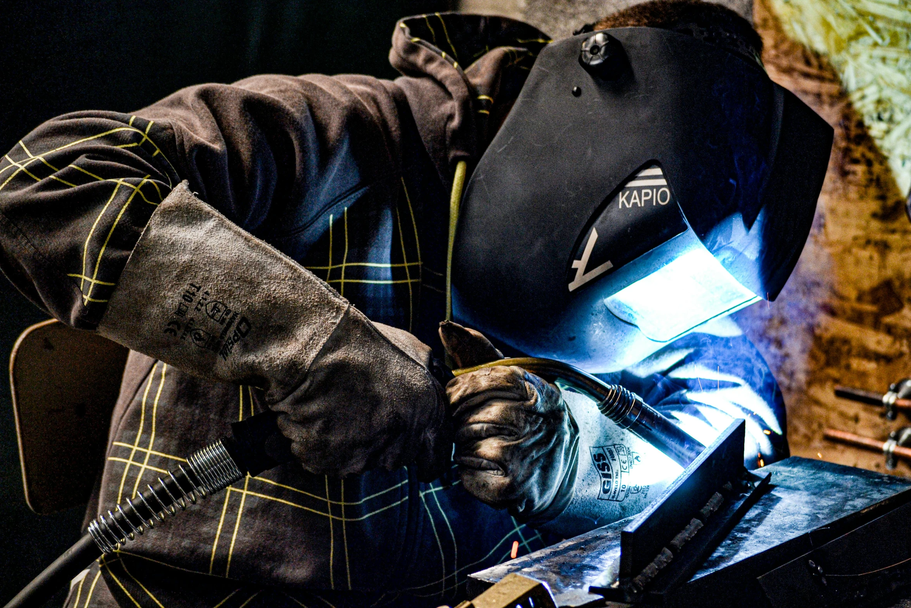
**Before I do anything, I need to know how wide the metal coil spring on hose located at <167, 496> is. Tell me briefly.**
3.0cm, roughly.

**What does the metal coil spring on hose located at <167, 496> measure lengthwise? Tell me briefly.**
It measures roughly 11.9cm.

**How wide does the glove cuff located at <219, 300> measure? Tell me briefly.**
Just about 15.1cm.

**What would you say the width of the black welding helmet located at <635, 197> is? Tell me briefly.**
About 28.4cm across.

**Which is more close to camera, the black welding helmet located at <635, 197> or the glove cuff located at <219, 300>? Tell me briefly.**
The glove cuff is nearer the lens.

**How far does the metal coil spring on hose located at <167, 496> lie from the point of view of this shot? Tell me briefly.**
It's roughly 67.6cm from the lens.

